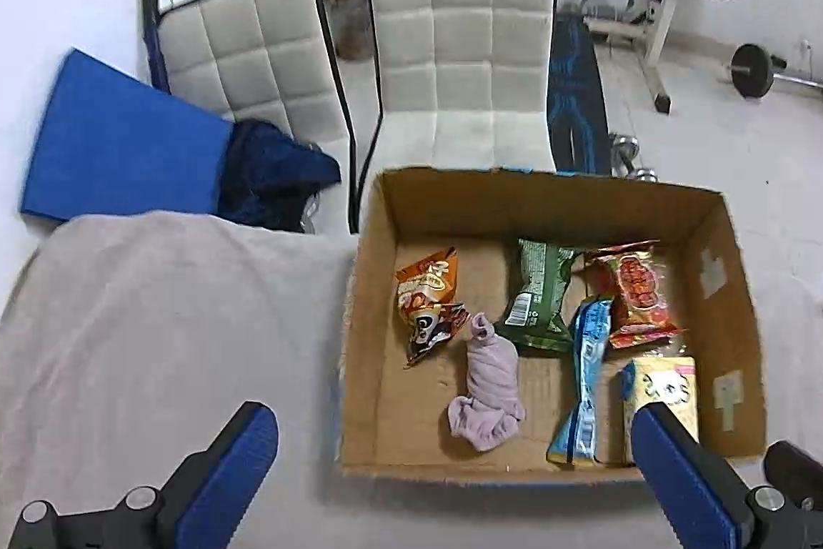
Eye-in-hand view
How long is it, the orange snack bag at (428,296)? -> It comes to about 8.3 cm.
In this picture, how far from the camera is the open cardboard box at (731,292)? -> It's 33.8 cm away.
Could you work out the distance between the green packet at (539,296) and the blue packet at (585,371)? -> It comes to 8.0 cm.
What is the distance between the camera and the blue packet at (585,371)? -> Roughly 37.2 cm.
If you measured from the camera, would the blue mat at (121,149) or the orange snack bag at (428,296) be closer? -> Should be the orange snack bag.
Would you say the pale cloth at (163,335) or the lilac rolled sock at (489,392) is farther from the camera? -> The pale cloth is the more distant one.
